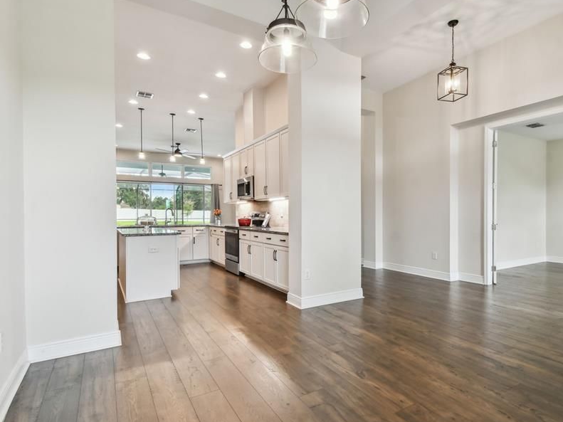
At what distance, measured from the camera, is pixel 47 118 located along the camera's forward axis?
2.66 meters

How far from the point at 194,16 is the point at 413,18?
2.25 metres

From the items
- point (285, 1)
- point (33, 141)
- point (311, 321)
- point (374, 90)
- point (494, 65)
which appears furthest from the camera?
point (374, 90)

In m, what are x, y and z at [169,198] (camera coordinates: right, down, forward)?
(-3.69, -0.42, 11.20)

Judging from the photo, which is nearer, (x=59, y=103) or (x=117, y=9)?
(x=59, y=103)

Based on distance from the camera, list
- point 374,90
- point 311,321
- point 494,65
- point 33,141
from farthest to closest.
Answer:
point 374,90 > point 494,65 > point 311,321 > point 33,141

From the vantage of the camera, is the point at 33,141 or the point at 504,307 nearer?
the point at 33,141

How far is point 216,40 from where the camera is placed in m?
4.34

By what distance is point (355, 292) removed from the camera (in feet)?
13.5

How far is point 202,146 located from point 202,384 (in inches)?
361

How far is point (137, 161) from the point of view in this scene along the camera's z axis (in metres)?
11.0

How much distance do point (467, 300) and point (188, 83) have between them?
546 centimetres

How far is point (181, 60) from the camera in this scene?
4.91 m

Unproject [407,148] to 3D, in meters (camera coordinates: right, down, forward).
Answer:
(2.33, -1.15, 5.69)

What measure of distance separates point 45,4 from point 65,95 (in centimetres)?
69

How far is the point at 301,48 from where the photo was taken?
7.52 feet

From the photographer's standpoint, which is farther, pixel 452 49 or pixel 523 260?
pixel 523 260

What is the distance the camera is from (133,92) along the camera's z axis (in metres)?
6.20

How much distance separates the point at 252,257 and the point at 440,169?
11.2 ft

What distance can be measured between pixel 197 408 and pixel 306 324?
1.51 m

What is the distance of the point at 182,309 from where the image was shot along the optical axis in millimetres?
3907

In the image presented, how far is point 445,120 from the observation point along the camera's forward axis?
16.3ft

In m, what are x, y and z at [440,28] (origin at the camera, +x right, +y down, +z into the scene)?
(2.03, -2.32, 3.91)
